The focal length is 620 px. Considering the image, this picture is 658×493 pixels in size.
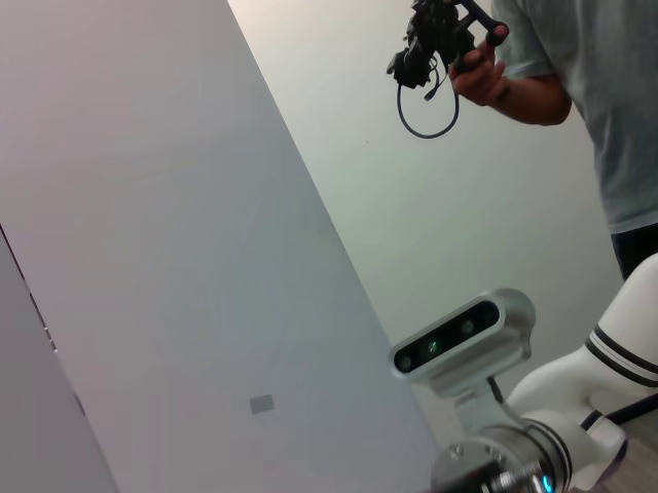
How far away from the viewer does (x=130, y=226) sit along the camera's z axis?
840 millimetres

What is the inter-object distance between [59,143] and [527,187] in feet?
6.125

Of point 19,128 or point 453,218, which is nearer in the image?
point 19,128

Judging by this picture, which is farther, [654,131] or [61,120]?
[654,131]

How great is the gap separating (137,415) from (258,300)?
212 millimetres

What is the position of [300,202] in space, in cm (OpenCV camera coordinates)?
(-3.1, -6.7, 90.4)

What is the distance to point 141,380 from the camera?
808 mm

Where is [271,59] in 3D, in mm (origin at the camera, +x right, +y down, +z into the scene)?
(-171, -652, 2149)

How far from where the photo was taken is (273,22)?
7.021 ft

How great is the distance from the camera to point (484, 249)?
232.7 cm

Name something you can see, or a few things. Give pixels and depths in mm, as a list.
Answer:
- person [576, 92]: 1112 mm

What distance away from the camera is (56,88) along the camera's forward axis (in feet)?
2.790

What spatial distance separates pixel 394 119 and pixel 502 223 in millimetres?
559

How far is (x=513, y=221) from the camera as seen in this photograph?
2337 millimetres

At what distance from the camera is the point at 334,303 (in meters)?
0.886

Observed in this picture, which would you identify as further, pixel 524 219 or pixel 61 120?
pixel 524 219

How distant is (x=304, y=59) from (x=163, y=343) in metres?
1.559

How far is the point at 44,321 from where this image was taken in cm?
79.6
